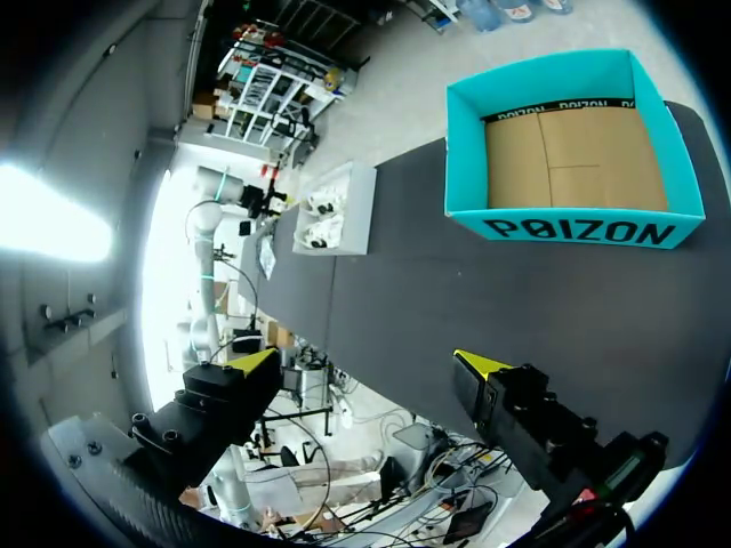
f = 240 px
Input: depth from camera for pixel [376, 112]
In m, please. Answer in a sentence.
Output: The depth is 2.26m.
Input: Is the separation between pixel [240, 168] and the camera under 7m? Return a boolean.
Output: True
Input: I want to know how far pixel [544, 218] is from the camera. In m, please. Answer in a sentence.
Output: I'd say 0.25m.
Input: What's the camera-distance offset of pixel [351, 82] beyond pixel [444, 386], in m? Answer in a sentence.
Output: That's about 2.25m.
